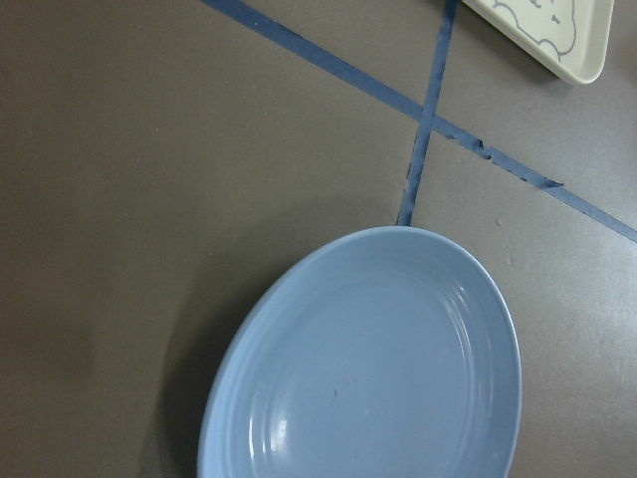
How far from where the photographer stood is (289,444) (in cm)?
22.4

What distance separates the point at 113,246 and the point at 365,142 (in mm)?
138

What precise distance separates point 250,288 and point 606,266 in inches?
12.39

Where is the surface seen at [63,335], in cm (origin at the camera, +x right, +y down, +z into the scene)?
(-9.9, 3.6, 17.9)

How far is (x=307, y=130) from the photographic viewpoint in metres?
0.233

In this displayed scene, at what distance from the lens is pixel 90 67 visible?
0.182 metres

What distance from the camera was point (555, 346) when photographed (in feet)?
1.135

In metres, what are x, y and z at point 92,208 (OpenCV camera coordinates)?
(-0.090, -0.013, 0.183)

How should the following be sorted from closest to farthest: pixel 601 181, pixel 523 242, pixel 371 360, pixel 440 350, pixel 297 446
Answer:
1. pixel 297 446
2. pixel 371 360
3. pixel 440 350
4. pixel 523 242
5. pixel 601 181

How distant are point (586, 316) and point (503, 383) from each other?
12.6cm

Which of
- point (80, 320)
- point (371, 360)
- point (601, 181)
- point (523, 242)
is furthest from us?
point (601, 181)

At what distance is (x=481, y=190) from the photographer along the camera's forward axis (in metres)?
0.301

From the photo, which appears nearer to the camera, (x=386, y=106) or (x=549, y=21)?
(x=386, y=106)

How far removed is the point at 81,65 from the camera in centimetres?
18.1

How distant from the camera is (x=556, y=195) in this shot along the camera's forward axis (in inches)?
13.49

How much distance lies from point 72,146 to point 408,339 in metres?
0.195

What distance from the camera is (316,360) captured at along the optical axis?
9.16 inches

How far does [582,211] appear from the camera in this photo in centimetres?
36.1

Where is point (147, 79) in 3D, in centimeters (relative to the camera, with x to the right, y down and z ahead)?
(-7.2, -6.8, 19.4)

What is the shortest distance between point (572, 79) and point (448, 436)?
0.860 ft

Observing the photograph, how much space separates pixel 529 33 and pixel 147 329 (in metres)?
0.306

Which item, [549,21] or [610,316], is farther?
[610,316]

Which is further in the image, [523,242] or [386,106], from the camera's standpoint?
[523,242]
